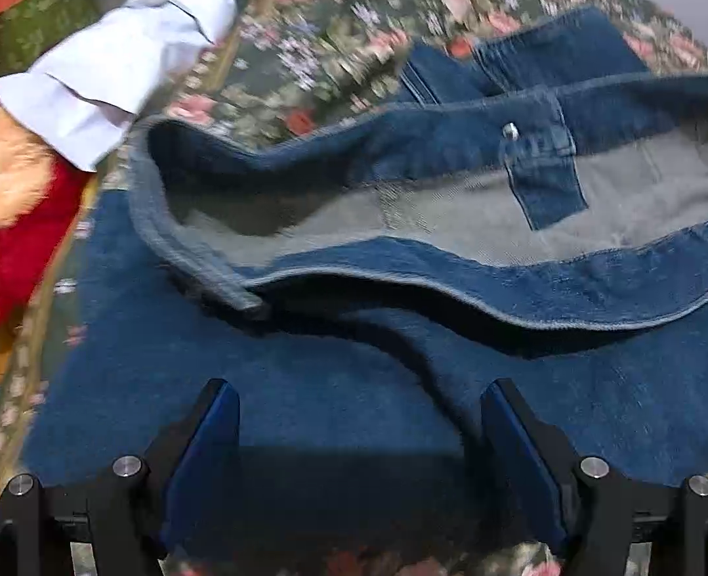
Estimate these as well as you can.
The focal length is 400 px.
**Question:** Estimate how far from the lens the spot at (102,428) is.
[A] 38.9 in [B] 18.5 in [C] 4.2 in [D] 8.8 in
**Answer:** [C] 4.2 in

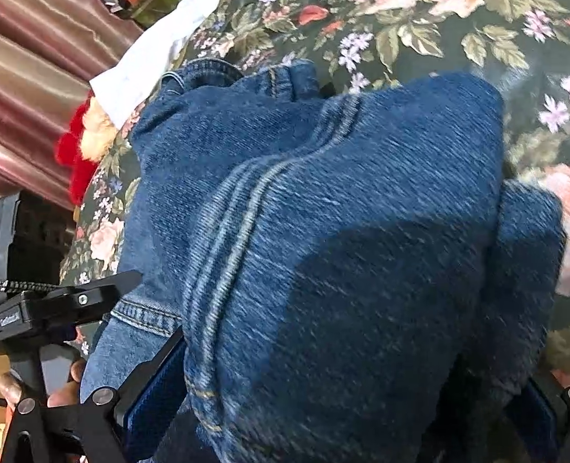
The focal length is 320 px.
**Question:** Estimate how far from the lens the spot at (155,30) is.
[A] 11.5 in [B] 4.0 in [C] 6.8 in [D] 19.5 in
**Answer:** [D] 19.5 in

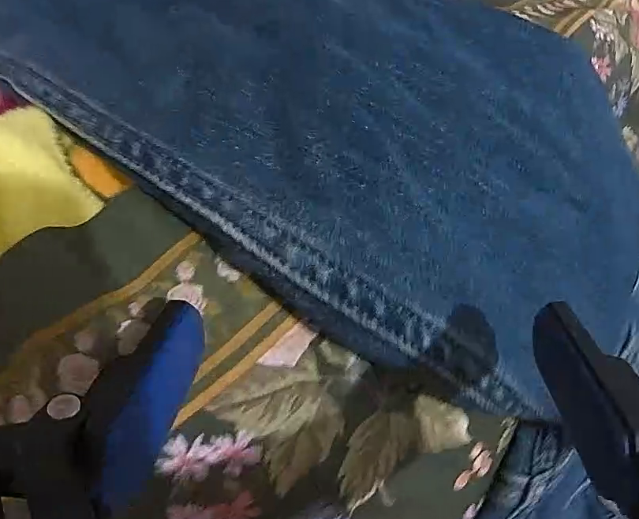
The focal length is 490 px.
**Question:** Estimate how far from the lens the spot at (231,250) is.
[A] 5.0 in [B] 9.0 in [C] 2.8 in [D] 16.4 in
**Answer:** [A] 5.0 in

